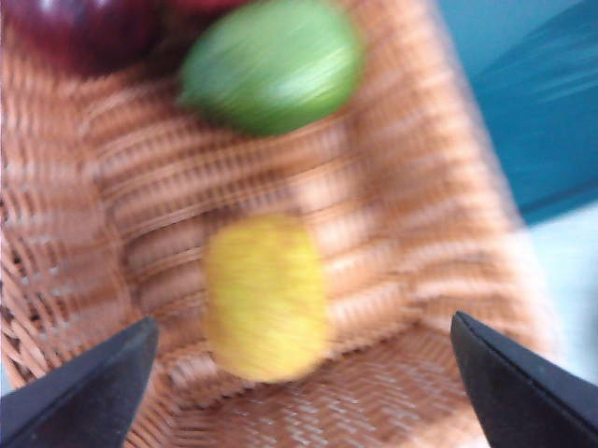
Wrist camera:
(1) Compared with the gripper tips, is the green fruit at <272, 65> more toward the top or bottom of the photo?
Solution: The green fruit at <272, 65> is nearer the top of the photo than the gripper tips.
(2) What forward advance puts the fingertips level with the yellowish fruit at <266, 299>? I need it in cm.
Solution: About 4.3 cm.
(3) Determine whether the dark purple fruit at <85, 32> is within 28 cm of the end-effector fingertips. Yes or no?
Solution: Yes
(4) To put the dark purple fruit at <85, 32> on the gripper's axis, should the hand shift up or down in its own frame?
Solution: For pointing at the dark purple fruit at <85, 32>, the required vertical shift in gripper coordinates is up.
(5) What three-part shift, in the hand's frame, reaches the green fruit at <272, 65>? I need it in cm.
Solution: Move 1.5 cm left, 7.1 cm up and 8.6 cm forward.
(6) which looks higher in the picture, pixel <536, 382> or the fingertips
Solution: In the picture, the fingertips appear higher than pixel <536, 382>.
